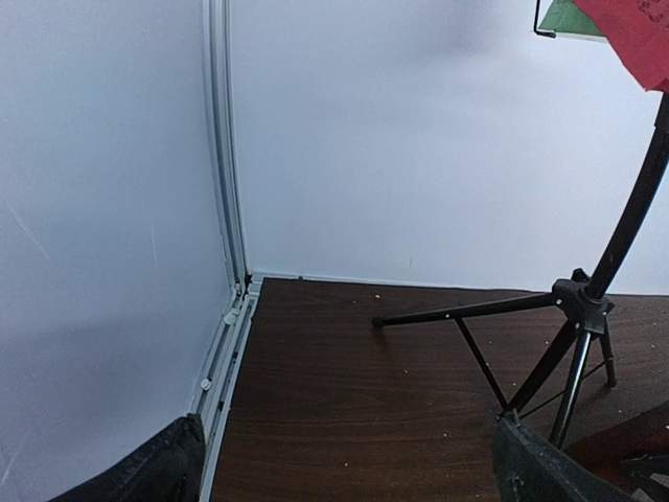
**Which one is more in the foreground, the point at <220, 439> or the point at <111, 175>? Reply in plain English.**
That would be the point at <111, 175>.

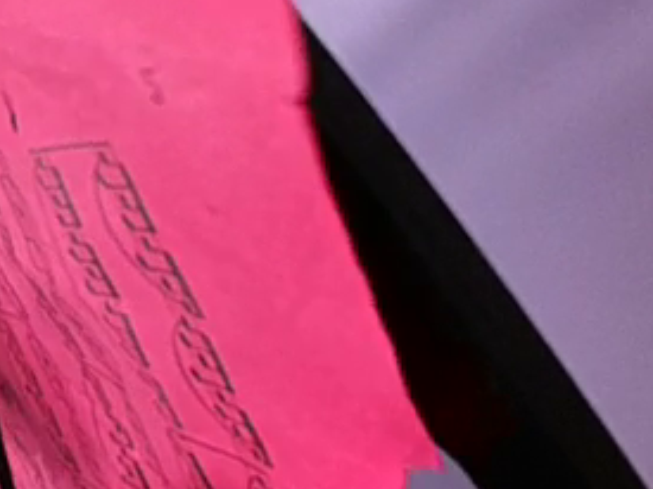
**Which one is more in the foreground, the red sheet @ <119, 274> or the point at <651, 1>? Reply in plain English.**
That would be the red sheet @ <119, 274>.

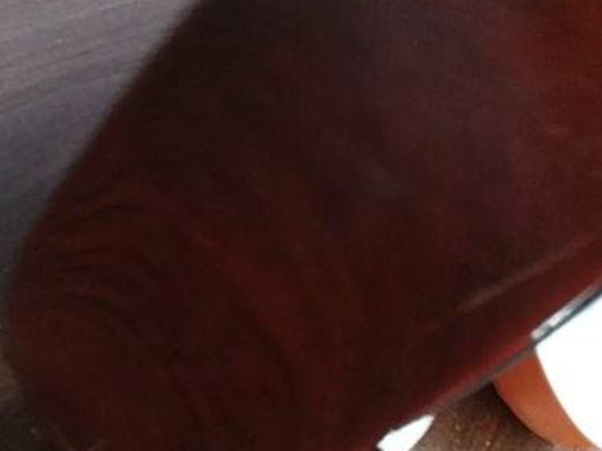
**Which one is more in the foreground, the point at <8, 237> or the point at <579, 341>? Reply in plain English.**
That would be the point at <8, 237>.

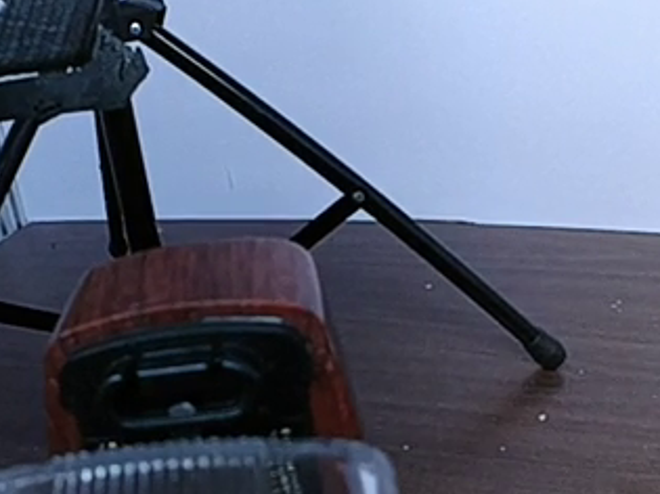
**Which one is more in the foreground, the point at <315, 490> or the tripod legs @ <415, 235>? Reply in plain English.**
That would be the point at <315, 490>.

